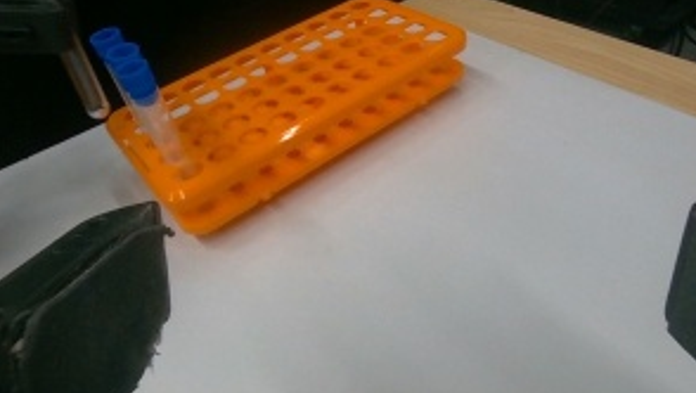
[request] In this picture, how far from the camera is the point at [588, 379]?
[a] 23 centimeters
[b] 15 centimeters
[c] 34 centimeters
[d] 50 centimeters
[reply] [a]
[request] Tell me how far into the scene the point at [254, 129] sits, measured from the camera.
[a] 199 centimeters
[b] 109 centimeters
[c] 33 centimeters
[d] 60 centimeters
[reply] [c]
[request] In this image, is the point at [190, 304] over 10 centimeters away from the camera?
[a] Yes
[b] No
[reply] [a]
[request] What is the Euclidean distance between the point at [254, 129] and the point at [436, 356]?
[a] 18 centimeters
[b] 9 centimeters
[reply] [a]
